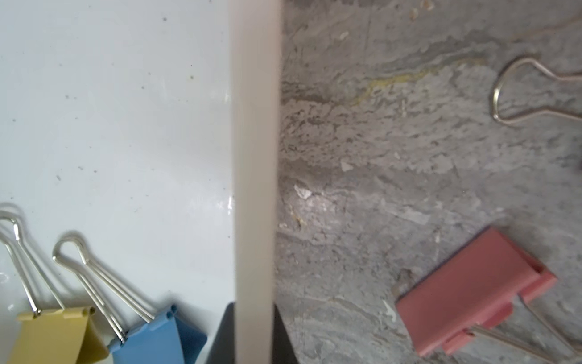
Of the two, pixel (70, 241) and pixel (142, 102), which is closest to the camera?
pixel (142, 102)
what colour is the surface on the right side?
mottled grey
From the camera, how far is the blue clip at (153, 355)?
14.8 centimeters
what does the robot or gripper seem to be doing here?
it looks like it's moving binder clips into or out of a white container.
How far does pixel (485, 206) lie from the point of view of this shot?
12.2 centimeters
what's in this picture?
a close-up of some coloured binder clips, with a yellow and a blue one in a white area on the left and a red one on a grey stone-like surface on the right, separated by a pale raised edge.
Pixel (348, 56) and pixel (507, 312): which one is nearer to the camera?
pixel (348, 56)
